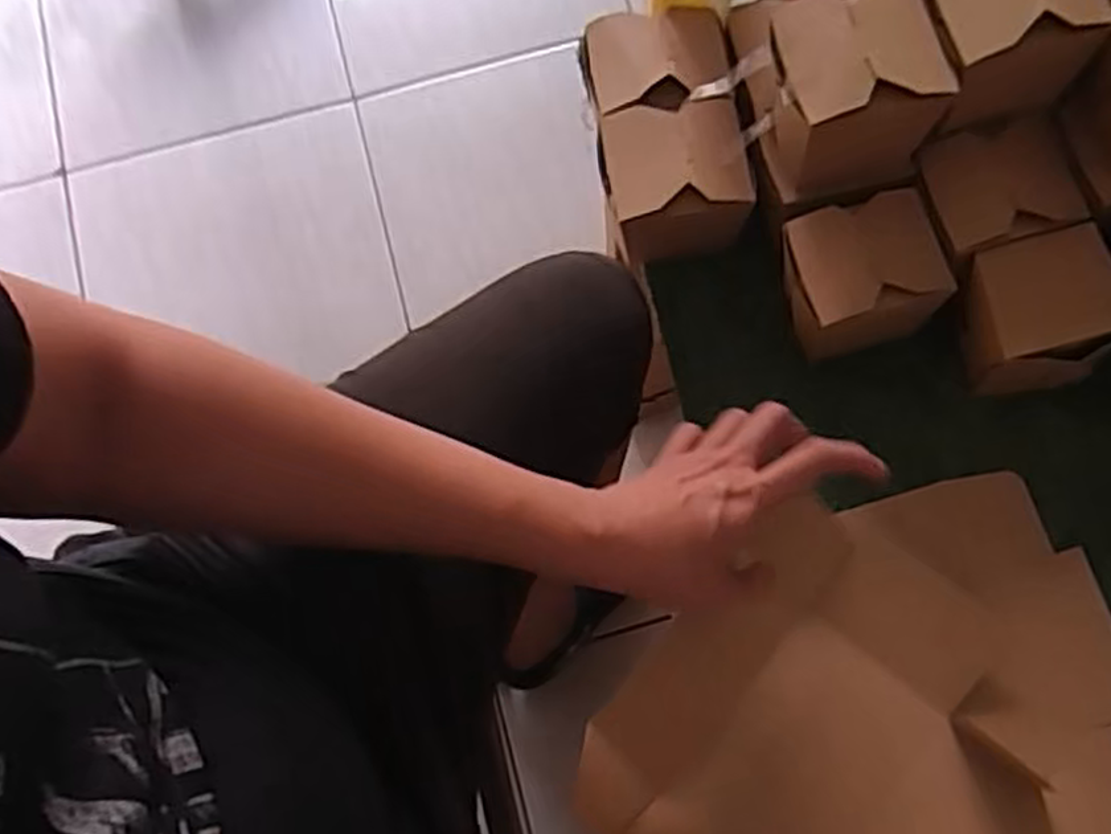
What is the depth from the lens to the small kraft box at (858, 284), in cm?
64.1
